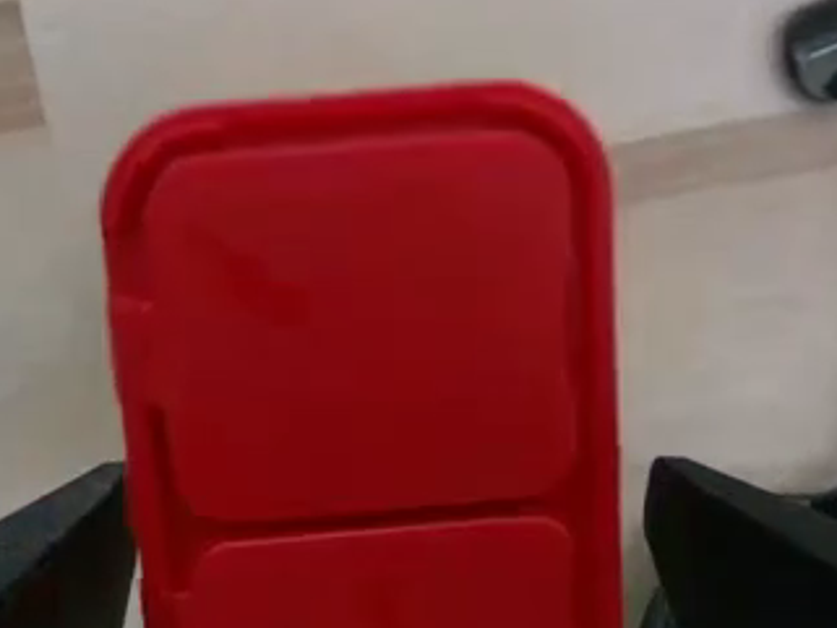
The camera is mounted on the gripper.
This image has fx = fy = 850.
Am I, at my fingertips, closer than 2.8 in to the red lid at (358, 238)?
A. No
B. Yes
B

